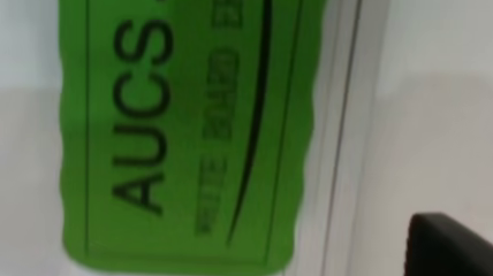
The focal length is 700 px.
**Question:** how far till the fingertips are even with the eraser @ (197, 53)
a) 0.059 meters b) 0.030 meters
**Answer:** a)

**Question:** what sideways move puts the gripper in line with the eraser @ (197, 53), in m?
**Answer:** right: 0.011 meters

